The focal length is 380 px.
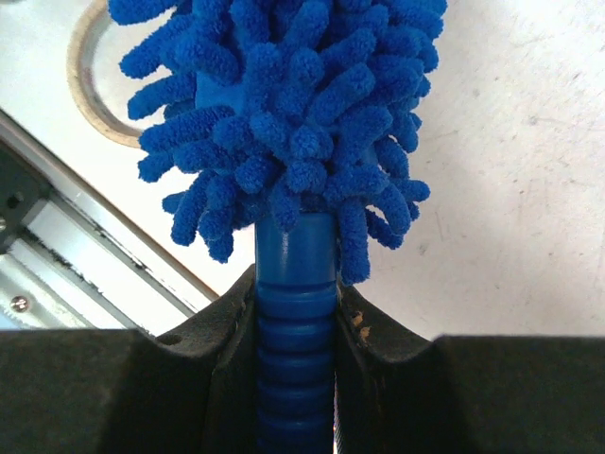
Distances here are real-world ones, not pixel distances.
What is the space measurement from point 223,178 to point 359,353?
0.051m

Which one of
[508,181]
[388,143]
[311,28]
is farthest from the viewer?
[508,181]

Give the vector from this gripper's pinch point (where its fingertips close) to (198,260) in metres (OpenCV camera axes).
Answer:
(-0.060, 0.000, 0.075)

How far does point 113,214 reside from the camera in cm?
22.4

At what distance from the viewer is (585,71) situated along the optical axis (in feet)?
0.721

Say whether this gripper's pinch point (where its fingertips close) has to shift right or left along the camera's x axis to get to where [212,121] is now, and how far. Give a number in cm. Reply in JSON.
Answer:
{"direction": "left", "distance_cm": 2.0}

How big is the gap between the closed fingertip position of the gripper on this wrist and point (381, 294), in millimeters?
95

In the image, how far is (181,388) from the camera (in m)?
0.050

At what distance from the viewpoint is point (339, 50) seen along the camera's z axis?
0.085 meters

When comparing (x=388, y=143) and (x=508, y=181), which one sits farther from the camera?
(x=508, y=181)

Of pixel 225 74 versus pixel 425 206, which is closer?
pixel 225 74

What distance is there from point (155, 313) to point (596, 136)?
0.286m

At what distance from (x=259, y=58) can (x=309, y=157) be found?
0.94 inches

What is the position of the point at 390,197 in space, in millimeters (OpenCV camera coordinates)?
(23, -9, 97)

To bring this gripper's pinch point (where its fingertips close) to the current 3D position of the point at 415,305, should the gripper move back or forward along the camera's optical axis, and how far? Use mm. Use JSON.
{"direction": "forward", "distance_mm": 79}

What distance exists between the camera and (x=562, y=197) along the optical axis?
0.737 ft

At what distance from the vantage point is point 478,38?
0.218m

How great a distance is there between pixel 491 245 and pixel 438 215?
3.8cm

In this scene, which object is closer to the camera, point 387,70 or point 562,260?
point 387,70

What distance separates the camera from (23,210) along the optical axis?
0.213m

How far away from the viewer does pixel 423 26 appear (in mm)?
96

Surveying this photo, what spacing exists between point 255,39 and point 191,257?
16.1 centimetres

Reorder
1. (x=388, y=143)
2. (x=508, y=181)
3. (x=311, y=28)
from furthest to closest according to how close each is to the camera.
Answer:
(x=508, y=181) → (x=388, y=143) → (x=311, y=28)

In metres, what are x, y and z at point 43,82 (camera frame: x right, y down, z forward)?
(-0.152, -0.087, 0.218)

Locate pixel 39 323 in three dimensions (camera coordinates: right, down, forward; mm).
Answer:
(-159, 56, 225)

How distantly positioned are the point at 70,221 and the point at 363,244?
7.89 inches

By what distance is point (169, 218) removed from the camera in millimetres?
223
